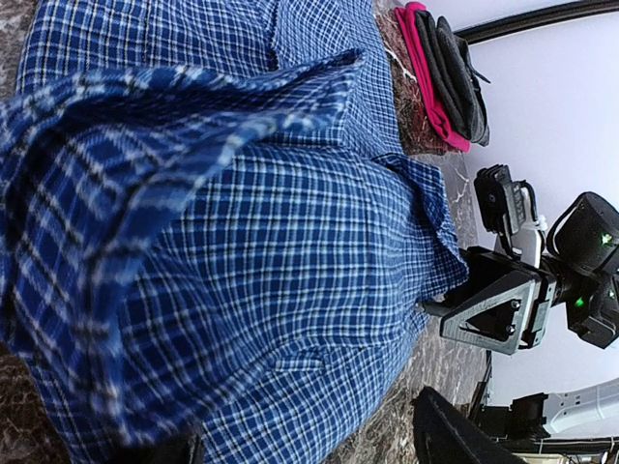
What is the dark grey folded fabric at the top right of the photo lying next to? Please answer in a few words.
A bright pink folded fabric.

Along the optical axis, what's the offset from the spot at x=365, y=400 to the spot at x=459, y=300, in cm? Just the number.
11.7

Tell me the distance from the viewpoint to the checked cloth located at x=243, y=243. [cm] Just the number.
11.4

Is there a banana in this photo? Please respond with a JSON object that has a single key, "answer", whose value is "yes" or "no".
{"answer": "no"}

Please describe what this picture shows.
The picture shows a blue and white checked garment spread on a dark marbled surface, with a black and silver robotic arm at the right and folded pink and grey fabrics near the top.

